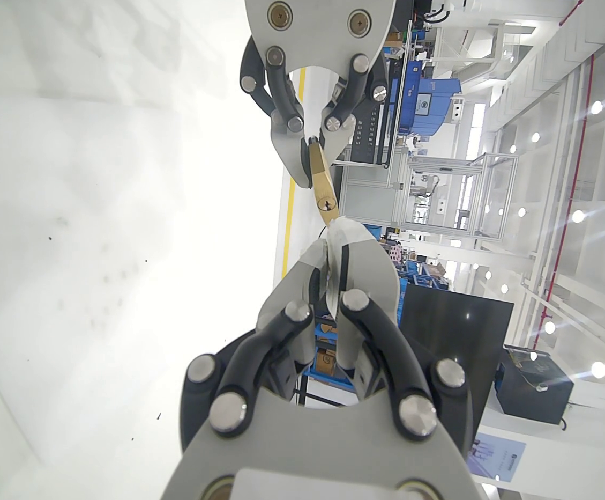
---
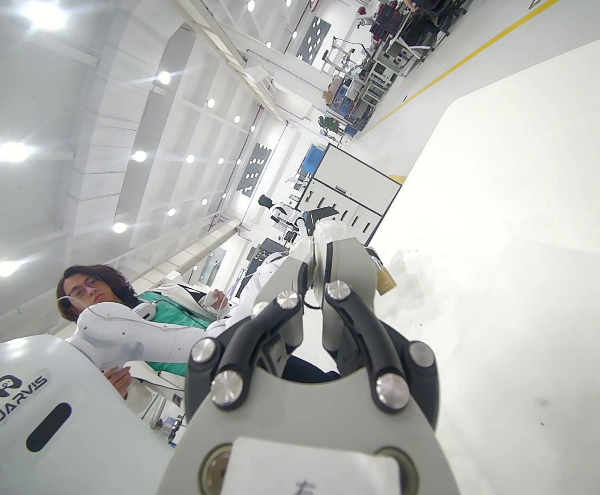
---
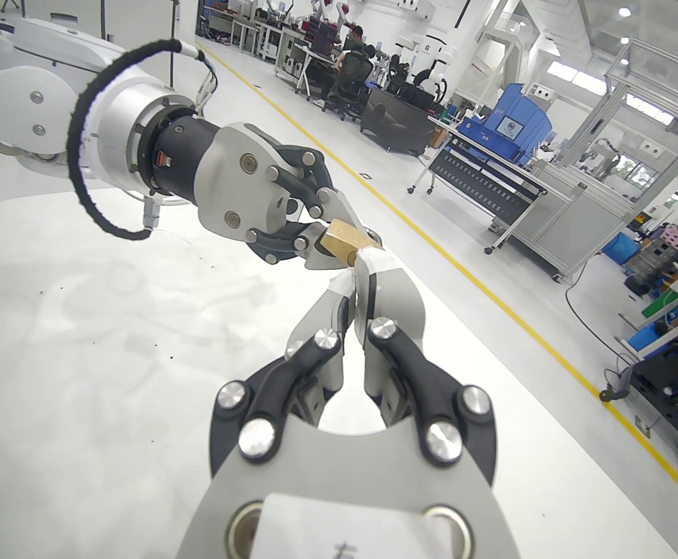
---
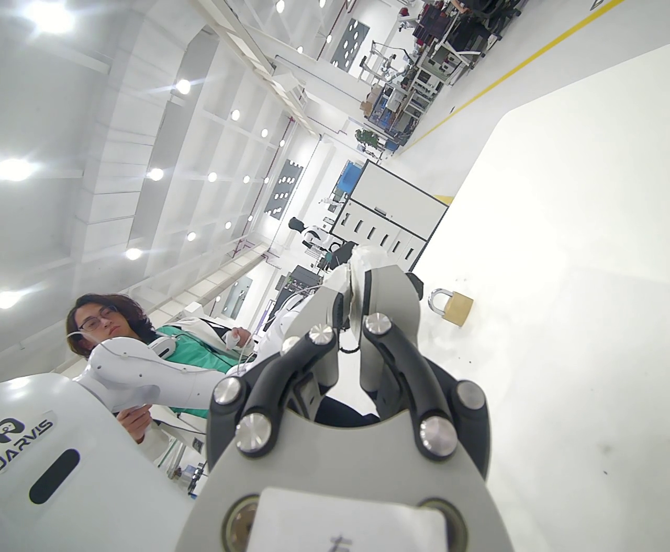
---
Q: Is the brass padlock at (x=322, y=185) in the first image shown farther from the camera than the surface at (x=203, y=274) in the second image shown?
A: no
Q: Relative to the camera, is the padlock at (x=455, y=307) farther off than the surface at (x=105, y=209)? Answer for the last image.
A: no
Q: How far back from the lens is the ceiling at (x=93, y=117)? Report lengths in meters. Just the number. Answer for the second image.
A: 2.8
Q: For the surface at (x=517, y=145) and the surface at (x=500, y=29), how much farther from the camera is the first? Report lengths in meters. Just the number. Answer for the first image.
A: 1.0
